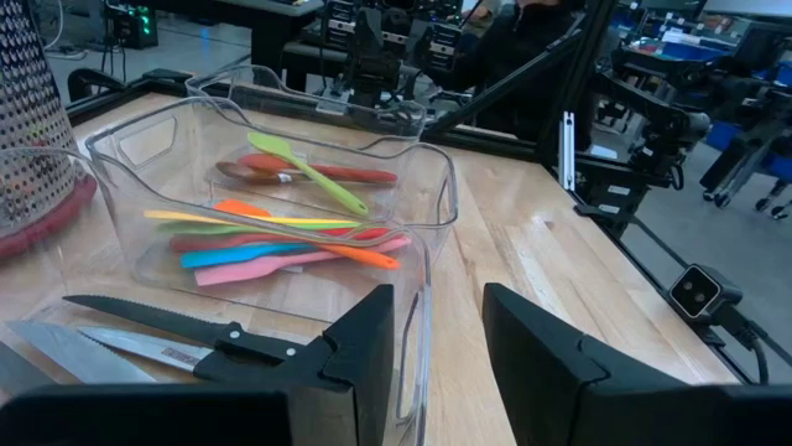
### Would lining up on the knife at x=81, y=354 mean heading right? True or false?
false

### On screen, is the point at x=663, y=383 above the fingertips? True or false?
False.

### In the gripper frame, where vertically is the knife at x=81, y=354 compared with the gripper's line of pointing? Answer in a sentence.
In end-effector coordinates, the vertical delta from the gripper's pointing axis to the knife at x=81, y=354 is 9.2 cm down.

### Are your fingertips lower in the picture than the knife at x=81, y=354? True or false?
False.

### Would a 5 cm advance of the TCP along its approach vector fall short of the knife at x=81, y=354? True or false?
true

